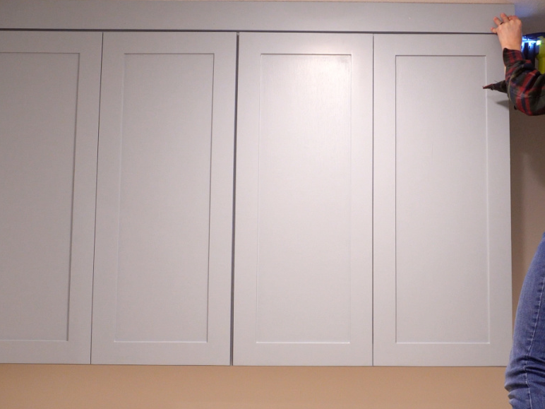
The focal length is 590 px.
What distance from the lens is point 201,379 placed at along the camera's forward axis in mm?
2389

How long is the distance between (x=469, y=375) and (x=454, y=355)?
0.38 meters

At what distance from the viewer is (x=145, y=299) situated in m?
2.10

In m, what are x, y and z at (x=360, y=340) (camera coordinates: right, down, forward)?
(0.31, 0.47, 2.02)

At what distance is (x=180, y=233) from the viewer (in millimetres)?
2109

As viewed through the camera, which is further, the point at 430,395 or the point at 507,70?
the point at 430,395

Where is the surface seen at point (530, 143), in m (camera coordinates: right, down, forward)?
(1.07, -0.26, 2.37)

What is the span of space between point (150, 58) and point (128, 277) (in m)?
0.79

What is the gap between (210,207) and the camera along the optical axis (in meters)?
2.11

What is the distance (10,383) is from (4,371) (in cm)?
5

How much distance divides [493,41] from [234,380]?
1.64 m

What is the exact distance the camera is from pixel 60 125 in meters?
2.17

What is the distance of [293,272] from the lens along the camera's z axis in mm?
2060

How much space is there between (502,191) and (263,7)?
3.58 ft

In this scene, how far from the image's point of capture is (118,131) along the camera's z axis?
2150mm

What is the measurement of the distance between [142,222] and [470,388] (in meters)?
1.44

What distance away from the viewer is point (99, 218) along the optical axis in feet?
6.99

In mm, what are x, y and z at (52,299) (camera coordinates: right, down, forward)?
(-772, 334, 2122)

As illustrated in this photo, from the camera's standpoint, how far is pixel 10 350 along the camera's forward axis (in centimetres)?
212
